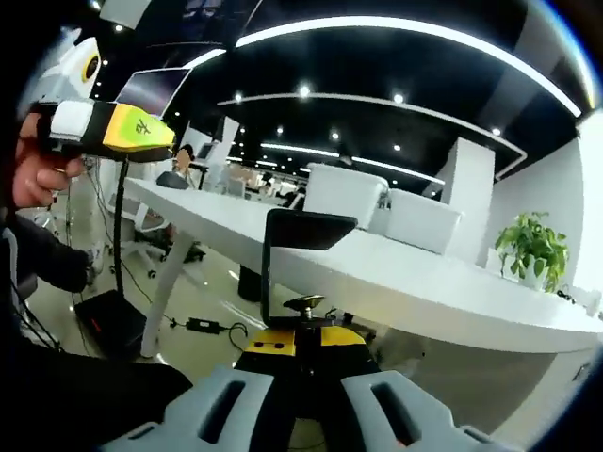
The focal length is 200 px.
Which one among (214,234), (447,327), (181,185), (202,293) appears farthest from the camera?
(202,293)

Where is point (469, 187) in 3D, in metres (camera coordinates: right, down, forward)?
(2.408, -0.587, 2.277)

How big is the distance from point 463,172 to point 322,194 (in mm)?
2679

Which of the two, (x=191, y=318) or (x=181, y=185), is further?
(x=191, y=318)

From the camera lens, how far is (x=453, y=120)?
2082 mm

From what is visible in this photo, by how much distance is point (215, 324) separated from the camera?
93.2cm

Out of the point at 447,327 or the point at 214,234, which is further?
the point at 214,234

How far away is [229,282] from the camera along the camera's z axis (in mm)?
1546

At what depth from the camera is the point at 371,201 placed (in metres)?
0.934

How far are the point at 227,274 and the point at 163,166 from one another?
1088mm

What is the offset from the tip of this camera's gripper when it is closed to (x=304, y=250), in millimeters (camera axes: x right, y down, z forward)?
(-16, -37, 18)

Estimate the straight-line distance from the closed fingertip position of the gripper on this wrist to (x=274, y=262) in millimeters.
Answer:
48

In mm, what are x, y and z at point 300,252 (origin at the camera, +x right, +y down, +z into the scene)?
(-8, 18, 136)

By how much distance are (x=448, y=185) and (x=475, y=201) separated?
21.00 inches

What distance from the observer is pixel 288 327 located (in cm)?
8.9

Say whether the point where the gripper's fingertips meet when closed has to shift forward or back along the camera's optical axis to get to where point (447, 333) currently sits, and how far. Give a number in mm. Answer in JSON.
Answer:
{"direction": "back", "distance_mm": 39}

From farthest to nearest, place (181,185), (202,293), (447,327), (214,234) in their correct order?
(202,293) → (181,185) → (214,234) → (447,327)

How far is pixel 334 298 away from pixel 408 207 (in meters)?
0.884

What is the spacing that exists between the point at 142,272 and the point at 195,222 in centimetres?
146.6

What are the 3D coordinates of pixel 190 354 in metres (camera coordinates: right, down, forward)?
(-0.550, 0.586, 0.644)

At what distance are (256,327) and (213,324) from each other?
0.270 meters

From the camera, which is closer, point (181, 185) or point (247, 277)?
point (181, 185)

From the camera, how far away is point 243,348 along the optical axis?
32.85 inches

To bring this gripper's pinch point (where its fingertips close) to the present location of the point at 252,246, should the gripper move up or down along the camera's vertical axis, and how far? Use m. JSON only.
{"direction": "up", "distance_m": 0.041}

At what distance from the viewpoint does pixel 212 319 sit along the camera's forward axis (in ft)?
3.212

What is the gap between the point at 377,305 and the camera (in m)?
0.107

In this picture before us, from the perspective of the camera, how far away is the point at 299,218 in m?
0.100
